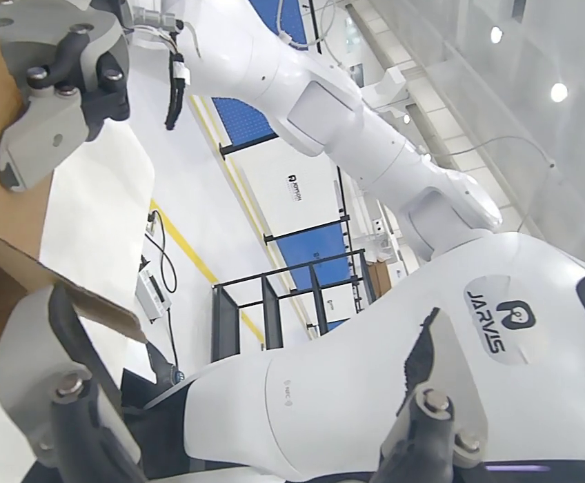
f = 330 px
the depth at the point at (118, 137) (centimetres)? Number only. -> 58.2
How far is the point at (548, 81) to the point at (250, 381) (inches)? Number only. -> 182.4
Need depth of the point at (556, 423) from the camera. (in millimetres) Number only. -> 287
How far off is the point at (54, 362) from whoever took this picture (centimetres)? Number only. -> 7.7
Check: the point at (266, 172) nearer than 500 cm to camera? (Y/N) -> Y
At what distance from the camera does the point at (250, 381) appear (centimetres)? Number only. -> 50.7
